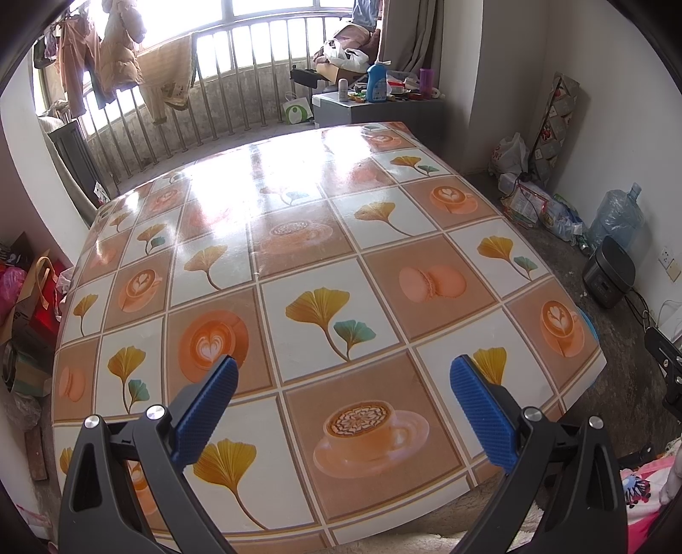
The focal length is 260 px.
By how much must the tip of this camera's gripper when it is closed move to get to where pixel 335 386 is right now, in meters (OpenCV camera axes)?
(-0.004, 0.033, 0.040)

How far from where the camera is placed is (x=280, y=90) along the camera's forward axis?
1722 millimetres

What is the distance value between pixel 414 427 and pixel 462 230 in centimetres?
20.9

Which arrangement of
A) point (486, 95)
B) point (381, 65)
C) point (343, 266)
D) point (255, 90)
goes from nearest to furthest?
1. point (343, 266)
2. point (381, 65)
3. point (486, 95)
4. point (255, 90)

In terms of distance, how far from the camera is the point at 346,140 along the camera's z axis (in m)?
0.423

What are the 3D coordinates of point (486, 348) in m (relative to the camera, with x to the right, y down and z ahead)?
(0.113, 0.048, 0.179)

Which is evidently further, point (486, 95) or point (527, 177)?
point (527, 177)

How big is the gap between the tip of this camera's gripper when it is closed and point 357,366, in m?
0.054

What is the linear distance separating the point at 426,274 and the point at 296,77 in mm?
1851

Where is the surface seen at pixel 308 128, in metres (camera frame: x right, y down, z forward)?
(-0.252, -1.237, 1.763)

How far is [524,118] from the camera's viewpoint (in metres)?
1.015

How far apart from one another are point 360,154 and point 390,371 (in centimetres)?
34.4

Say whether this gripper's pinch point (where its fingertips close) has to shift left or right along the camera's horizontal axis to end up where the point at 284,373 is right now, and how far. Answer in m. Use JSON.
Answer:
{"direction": "left", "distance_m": 0.041}

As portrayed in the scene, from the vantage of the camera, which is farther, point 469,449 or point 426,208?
point 426,208

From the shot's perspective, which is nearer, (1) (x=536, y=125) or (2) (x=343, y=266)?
(2) (x=343, y=266)

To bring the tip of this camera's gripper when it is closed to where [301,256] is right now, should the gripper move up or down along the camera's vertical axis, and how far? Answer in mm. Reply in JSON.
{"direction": "up", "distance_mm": 64}

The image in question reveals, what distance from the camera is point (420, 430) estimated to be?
0.147 metres

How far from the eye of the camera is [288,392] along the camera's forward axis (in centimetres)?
16.8

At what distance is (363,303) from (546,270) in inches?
8.25

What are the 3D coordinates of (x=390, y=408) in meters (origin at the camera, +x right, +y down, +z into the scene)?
(0.033, 0.081, 0.159)

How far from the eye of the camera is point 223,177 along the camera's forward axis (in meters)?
0.367

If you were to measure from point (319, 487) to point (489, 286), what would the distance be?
0.702 ft

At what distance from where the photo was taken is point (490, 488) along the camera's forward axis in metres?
0.116

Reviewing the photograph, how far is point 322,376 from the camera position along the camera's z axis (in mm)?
175

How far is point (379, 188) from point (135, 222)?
379 mm

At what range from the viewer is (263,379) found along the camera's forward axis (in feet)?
0.572

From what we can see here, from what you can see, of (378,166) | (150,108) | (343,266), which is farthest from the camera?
(150,108)
